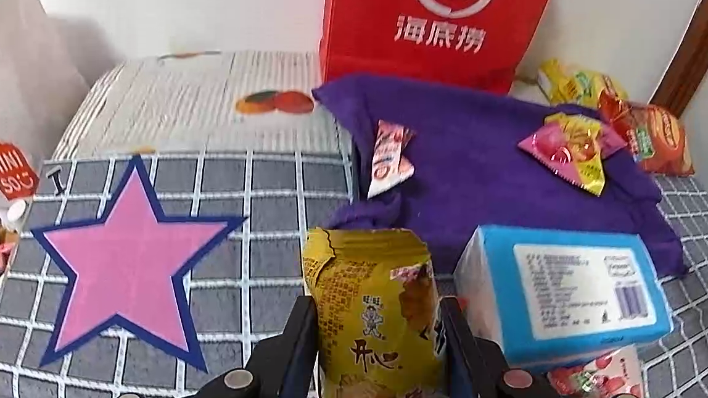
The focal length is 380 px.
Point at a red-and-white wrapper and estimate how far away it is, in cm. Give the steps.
Location: (388, 158)
Endpoints: (372, 159), (412, 164)
Apparent span = √((412 − 372)² + (164 − 159)²) = 40 px
True span ≈ 3.3 cm
Depth = focal length × true span / apparent span = 380 × 3.3 / 40 = 31.4 cm
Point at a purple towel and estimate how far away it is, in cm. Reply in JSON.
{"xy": [481, 165], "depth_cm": 36.1}
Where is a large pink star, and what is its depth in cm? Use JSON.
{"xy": [130, 269], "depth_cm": 22.8}
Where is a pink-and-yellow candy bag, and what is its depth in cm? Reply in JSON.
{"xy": [568, 152], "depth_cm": 36.2}
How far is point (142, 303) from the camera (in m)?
0.215
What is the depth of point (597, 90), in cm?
46.2
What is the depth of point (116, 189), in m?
0.263
